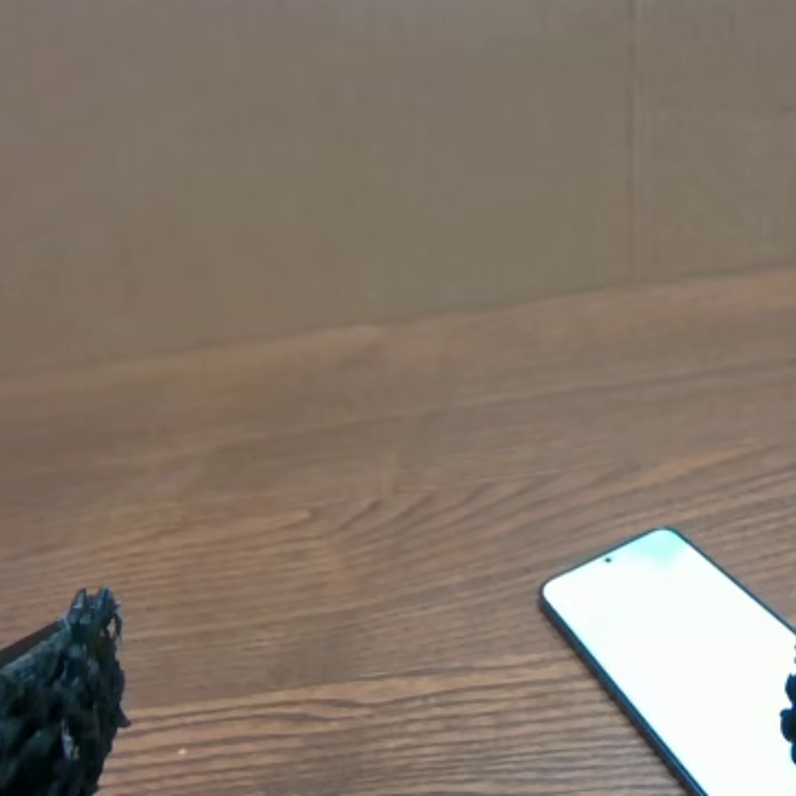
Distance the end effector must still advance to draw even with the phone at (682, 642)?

~14.3cm

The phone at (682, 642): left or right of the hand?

Right

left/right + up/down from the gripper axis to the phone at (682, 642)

Right 8.6cm, then down 14.0cm

